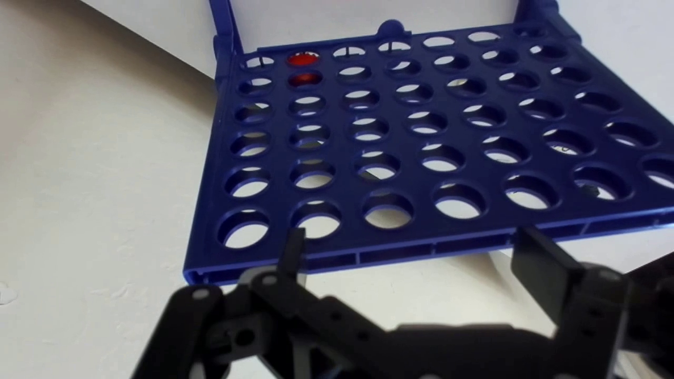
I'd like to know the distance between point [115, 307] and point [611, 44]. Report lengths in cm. Around 48.1cm
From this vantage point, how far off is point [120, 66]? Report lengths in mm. Around 331mm
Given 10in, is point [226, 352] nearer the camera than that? Yes
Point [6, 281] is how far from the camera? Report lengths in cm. Around 22.9cm
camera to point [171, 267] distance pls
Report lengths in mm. Around 295mm
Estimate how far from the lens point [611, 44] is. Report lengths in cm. Around 37.3cm
